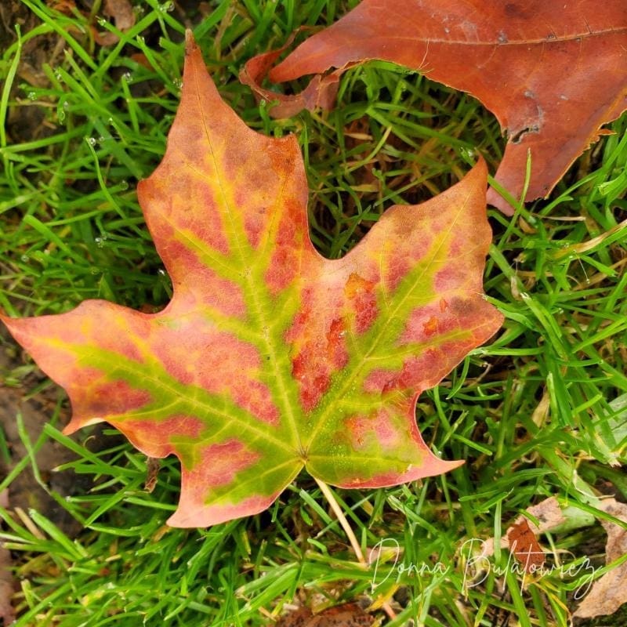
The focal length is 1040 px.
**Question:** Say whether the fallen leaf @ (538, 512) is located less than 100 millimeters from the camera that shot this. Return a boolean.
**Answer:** false

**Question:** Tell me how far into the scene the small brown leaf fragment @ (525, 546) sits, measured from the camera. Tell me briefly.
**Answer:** That's 228 millimeters.

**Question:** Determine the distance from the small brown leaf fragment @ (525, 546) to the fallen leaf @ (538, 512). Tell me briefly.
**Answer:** Close to 8 millimeters.

